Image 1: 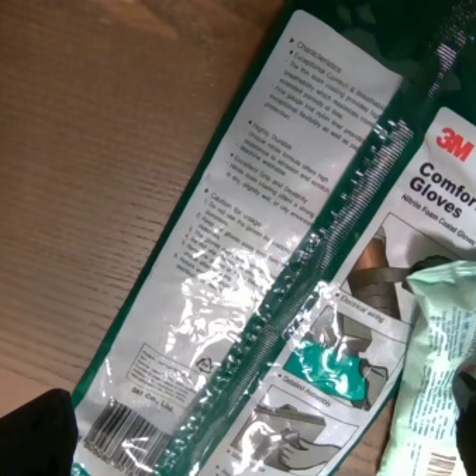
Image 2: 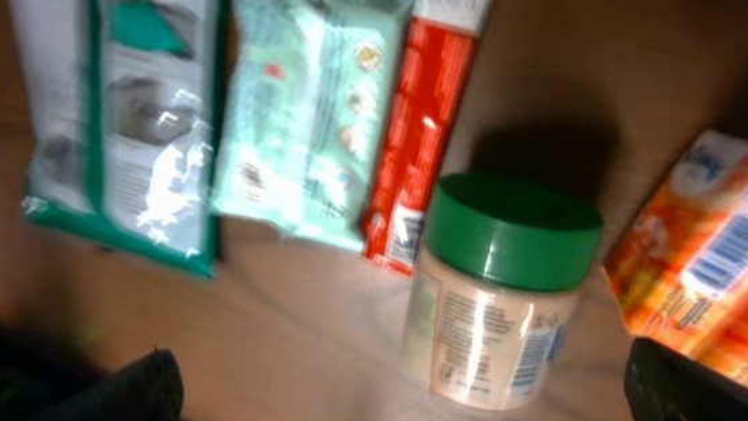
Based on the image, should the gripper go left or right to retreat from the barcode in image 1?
right
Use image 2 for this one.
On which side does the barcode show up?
right
